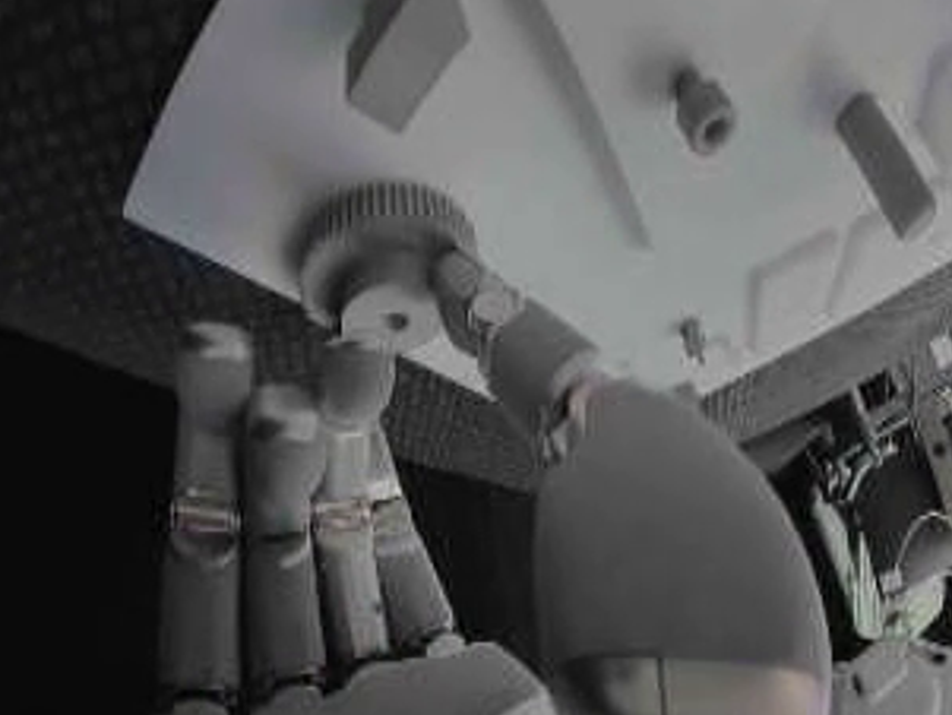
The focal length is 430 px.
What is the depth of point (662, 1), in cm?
6.9
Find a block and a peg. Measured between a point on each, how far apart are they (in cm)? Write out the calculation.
Block: at (403, 33), depth ~ 5.9 cm
Peg: at (706, 112), depth ~ 7.7 cm
Gap in the image plane ~ 6.4 cm
Depth gap = 7.7 - 5.9 = 1.8 cm
Total distance = sqrt(gap in the image plane**2 + depth gap**2) = sqrt(6.4**2 + 1.8**2) = 6.6 cm
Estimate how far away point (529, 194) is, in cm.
12.9
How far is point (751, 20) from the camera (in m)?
0.07
